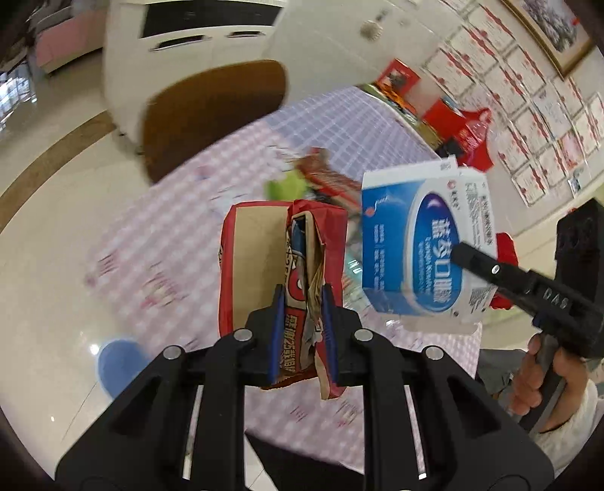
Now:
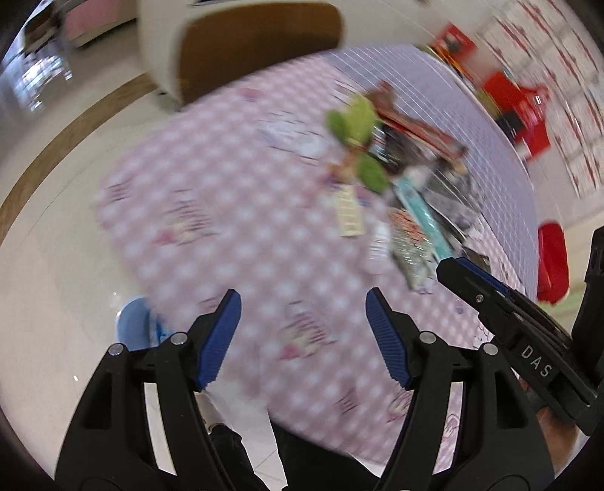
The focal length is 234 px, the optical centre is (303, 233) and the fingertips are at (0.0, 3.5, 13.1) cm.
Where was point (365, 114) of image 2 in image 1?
[296, 184]
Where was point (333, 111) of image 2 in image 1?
[271, 182]
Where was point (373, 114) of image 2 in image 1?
[303, 182]
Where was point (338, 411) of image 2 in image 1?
[293, 419]
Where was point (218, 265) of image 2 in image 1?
[192, 320]
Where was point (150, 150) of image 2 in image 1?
[127, 229]
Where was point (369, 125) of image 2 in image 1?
[301, 193]
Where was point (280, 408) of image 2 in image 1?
[248, 418]
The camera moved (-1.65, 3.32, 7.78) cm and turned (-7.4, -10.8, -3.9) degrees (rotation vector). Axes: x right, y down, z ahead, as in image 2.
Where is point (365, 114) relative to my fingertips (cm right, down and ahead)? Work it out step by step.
In image 1: (296, 184)
Lens distortion: too large to triangulate
Estimated depth ≈ 24.7 cm
Right of the camera ≈ 7.4 cm
Down from the camera ≈ -14.2 cm
Offset = (right, down, depth) − fingertips = (7.4, -14.2, 24.7) − (0.0, 3.5, 13.1) = (7.4, -17.7, 11.6) cm
Between the fingers? no
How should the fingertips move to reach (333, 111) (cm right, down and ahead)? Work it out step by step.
In image 1: (271, 182)
Lens distortion: too large to triangulate
Estimated depth ≈ 28.5 cm
Right of the camera ≈ 4.1 cm
Down from the camera ≈ -16.5 cm
Offset = (right, down, depth) − fingertips = (4.1, -16.5, 28.5) − (0.0, 3.5, 13.1) = (4.1, -20.0, 15.4) cm
Between the fingers? no
